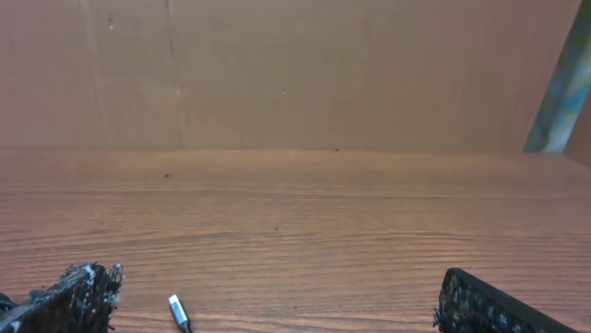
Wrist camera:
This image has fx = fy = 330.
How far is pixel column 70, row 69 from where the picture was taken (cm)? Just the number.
56.1
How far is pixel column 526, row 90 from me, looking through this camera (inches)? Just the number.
24.1
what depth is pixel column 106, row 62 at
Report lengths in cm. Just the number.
55.9
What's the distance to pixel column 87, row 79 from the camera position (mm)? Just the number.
569
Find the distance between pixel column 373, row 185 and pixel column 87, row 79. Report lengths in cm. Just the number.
53.0
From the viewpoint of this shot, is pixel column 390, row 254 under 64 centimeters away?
Yep
